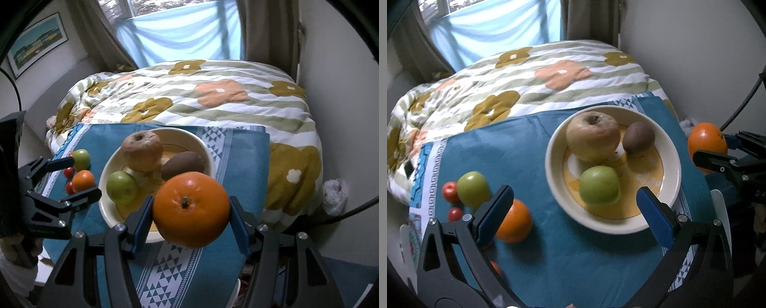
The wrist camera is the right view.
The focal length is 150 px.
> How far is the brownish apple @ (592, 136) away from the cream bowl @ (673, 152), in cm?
Looks like 13.7 centimeters.
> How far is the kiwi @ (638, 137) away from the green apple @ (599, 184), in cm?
Looks like 9.8 centimeters.
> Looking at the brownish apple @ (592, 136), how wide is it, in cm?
About 7.0 centimeters across.
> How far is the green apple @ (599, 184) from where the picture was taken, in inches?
Its depth is about 5.8 inches.
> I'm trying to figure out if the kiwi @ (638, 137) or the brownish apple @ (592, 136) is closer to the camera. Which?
The brownish apple, I think.
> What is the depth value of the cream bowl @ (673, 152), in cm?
The camera is 19.3 centimeters from the cream bowl @ (673, 152).
